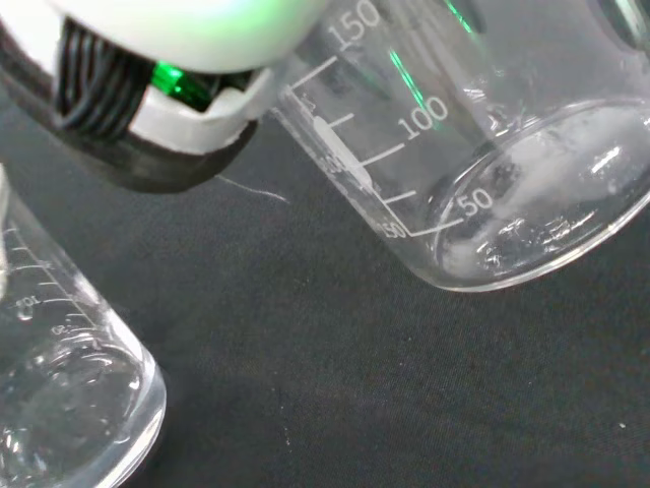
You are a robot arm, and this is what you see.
**Let me know the depth of the point at x=469, y=430. Report lengths in centimetres.**
18.4 cm.

**Farther one, the point at x=287, y=297 or the point at x=301, y=437?**
The point at x=287, y=297.

**is the point at x=305, y=174 more distant from the lens than the point at x=625, y=474**
Yes.

**What's the distance from my viewpoint to the point at x=341, y=467, in centimetres?**
18.7 cm.

